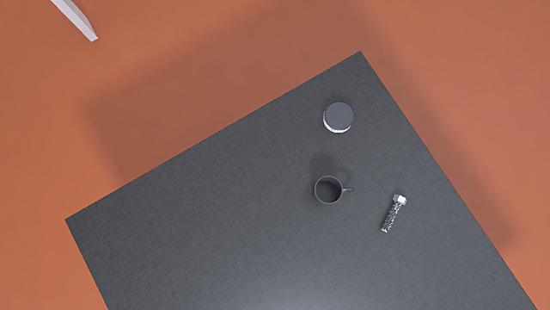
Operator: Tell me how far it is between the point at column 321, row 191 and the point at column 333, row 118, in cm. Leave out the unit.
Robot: 21
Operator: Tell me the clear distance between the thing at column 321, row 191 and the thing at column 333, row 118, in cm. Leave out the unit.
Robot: 14
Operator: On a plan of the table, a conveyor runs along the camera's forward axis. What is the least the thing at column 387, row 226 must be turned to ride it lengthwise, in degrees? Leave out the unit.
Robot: 30
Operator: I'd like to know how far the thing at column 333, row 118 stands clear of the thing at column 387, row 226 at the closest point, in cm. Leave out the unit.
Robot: 22
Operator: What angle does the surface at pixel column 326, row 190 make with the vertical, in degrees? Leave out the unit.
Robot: 90
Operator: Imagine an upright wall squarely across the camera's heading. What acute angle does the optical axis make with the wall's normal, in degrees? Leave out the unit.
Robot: 79
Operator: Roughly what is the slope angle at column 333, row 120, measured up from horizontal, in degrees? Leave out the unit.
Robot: 1
